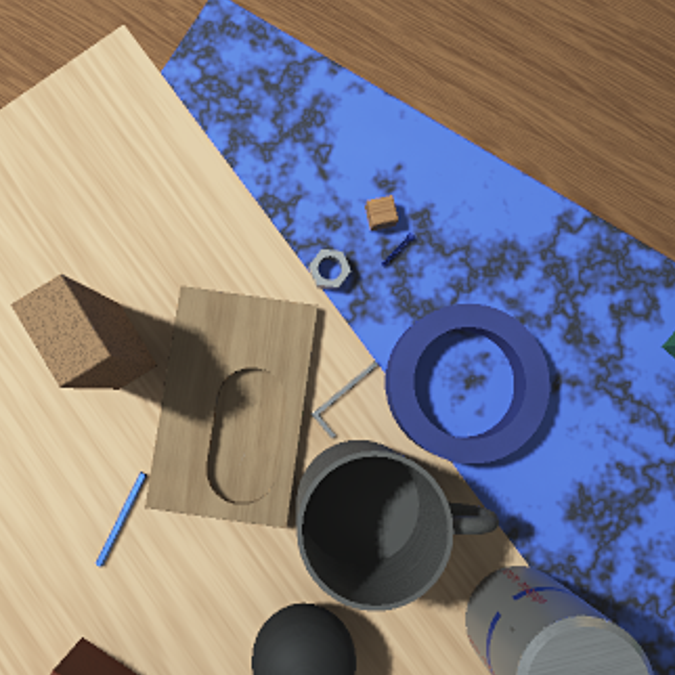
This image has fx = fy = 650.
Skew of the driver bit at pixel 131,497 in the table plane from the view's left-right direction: 65°
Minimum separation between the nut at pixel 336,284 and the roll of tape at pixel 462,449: 5.6 centimetres
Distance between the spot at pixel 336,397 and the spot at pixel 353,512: 8.1 centimetres
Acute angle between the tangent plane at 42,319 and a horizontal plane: 0°
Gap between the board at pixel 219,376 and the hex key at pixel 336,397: 0.6 centimetres
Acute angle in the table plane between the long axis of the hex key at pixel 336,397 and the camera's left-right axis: 40°
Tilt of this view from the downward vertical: 6°
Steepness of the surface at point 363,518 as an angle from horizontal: 0°
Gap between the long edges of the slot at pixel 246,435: 4.9 centimetres
